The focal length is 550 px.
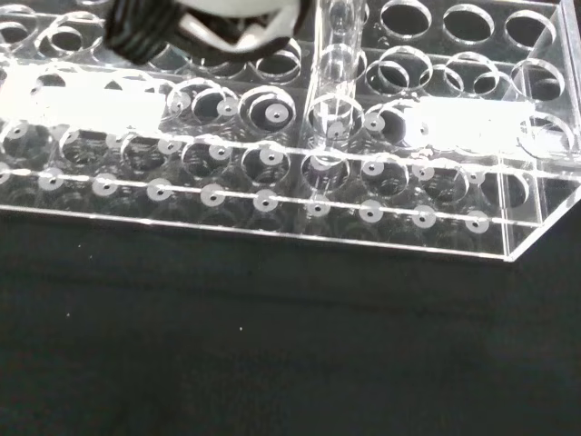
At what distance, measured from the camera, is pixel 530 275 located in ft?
0.813

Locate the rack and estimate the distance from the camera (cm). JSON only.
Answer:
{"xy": [273, 194], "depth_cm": 21.7}

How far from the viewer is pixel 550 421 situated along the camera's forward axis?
0.220 metres

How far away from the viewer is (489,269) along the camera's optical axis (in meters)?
0.248

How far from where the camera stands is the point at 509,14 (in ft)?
0.716

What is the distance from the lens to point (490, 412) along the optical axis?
0.722 feet

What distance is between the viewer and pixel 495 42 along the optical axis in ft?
0.708

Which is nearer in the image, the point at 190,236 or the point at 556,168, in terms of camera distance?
the point at 556,168

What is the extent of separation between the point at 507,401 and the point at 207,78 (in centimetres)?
17.3

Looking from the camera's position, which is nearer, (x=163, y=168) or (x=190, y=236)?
(x=163, y=168)

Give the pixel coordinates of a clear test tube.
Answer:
[331, 86]

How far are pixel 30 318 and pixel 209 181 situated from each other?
0.090 m

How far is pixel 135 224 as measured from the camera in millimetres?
245

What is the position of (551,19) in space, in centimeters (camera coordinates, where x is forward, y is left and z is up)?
(21.8, -10.0, 7.8)

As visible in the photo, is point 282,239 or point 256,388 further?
point 282,239

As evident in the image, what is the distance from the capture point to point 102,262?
0.236 metres

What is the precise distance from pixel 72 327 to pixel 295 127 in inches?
4.69

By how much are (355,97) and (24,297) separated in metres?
0.154

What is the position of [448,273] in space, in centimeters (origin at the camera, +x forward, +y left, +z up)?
(24.5, -6.8, -2.4)
